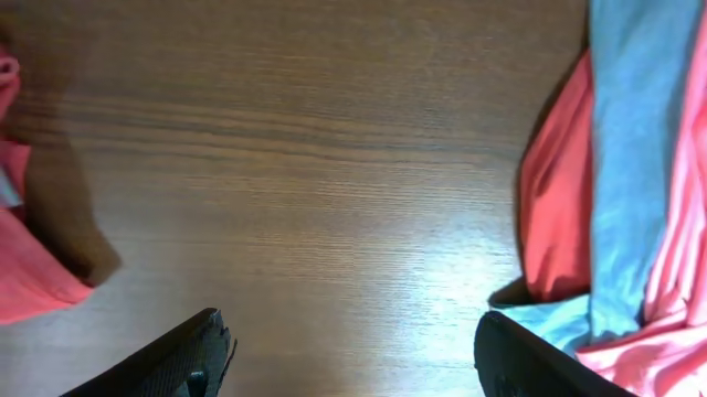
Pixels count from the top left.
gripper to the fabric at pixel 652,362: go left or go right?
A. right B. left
A. right
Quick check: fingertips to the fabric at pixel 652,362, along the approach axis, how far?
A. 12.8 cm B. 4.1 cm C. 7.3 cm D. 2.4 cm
A. 12.8 cm
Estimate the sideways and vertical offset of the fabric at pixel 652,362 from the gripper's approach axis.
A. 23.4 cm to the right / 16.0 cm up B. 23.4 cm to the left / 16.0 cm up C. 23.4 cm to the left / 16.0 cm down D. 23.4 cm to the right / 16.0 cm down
D. 23.4 cm to the right / 16.0 cm down
